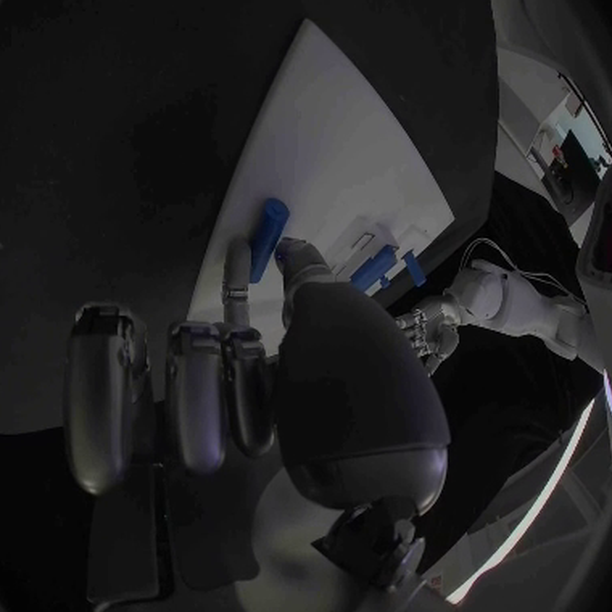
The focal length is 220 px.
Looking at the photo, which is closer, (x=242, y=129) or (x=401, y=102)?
(x=242, y=129)

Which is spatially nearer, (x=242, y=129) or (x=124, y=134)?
(x=124, y=134)

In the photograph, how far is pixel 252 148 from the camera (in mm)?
86

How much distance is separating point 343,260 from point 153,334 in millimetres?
193

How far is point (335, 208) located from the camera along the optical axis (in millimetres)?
149

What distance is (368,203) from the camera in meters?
0.163

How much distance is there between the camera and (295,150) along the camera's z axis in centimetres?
9.7

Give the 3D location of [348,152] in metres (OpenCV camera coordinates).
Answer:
(0.027, -0.071, 0.114)

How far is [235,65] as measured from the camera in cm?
5.8

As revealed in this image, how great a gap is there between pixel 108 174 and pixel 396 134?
16.2 cm

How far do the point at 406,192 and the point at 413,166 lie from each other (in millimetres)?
26

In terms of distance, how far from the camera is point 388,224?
204 millimetres

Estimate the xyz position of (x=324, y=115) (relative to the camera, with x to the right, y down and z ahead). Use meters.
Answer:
(0.011, -0.072, 0.089)

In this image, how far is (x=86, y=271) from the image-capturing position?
84 millimetres

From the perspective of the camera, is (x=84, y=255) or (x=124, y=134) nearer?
(x=124, y=134)

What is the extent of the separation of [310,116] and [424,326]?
42.3cm

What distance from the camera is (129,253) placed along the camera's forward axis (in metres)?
0.096

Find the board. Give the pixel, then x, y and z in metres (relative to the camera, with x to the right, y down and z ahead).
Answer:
(327, 124), at (0.013, -0.071, 0.094)
